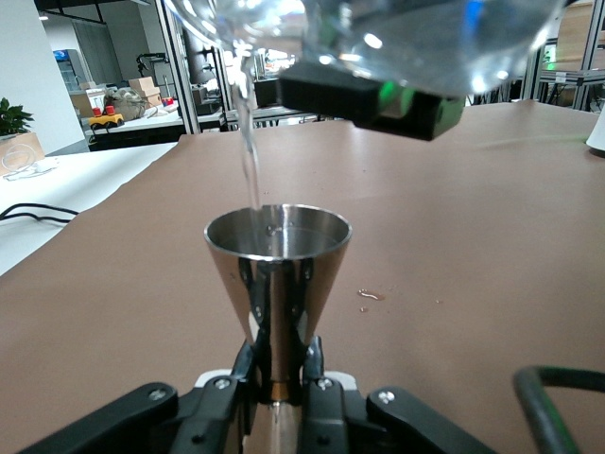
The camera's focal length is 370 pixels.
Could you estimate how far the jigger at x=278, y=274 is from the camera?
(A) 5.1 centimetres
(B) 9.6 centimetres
B
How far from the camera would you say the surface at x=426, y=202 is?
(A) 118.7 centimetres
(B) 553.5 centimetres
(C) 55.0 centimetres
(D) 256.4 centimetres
C
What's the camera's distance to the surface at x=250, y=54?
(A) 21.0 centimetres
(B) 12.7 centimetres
B
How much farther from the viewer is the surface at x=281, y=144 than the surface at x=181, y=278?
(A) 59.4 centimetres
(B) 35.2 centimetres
A
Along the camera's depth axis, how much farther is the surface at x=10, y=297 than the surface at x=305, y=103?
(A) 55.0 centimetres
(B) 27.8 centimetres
B
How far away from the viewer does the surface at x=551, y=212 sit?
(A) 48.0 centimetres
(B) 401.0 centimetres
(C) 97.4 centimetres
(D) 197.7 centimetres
A
